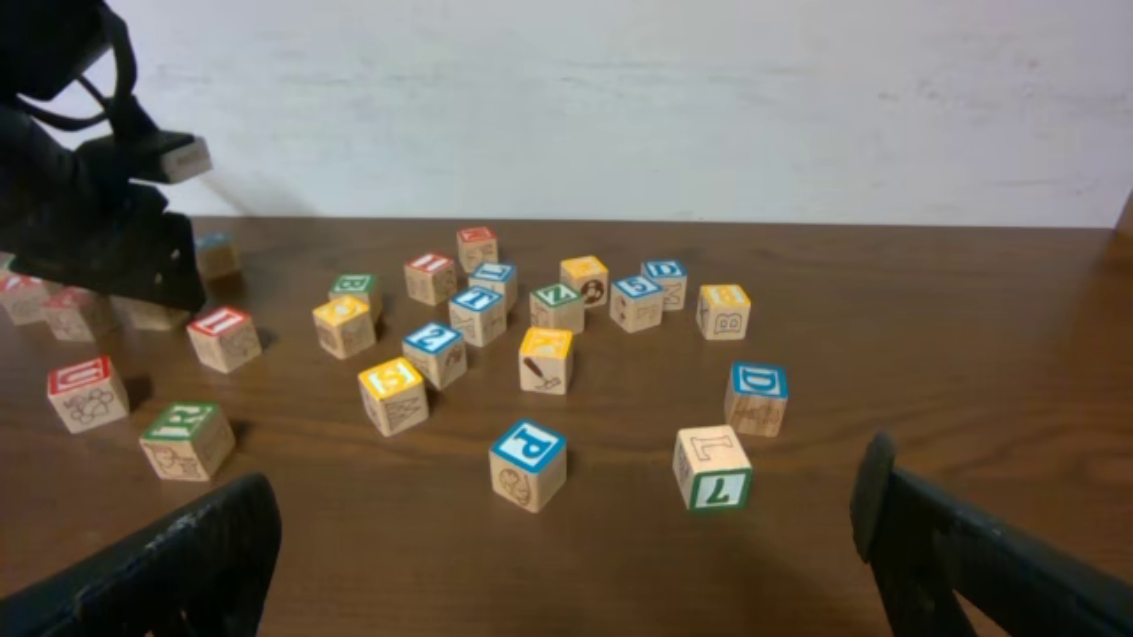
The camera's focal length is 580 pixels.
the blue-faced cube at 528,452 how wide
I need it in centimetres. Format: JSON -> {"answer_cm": 4.2}
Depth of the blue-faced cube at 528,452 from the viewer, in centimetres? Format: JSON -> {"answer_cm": 28.8}
